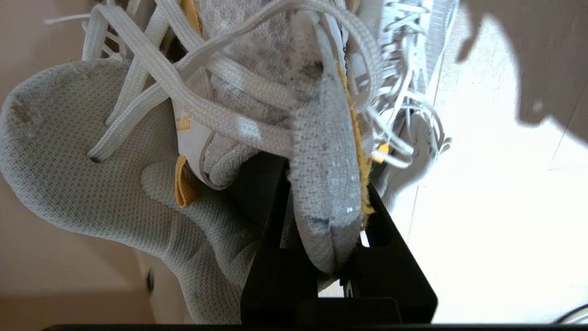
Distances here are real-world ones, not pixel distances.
From the spot at pixel (75, 17) to the spot at pixel (417, 102) it is 350 millimetres.
Depth-wise, of the spot at pixel (431, 92) and the spot at pixel (38, 50), the nearer is the spot at pixel (38, 50).
Out of the spot at pixel (389, 176) and the spot at pixel (75, 17), the one further from the camera is the spot at pixel (389, 176).
Judging by eye, the spot at pixel (433, 111) is 351 millimetres from the camera.
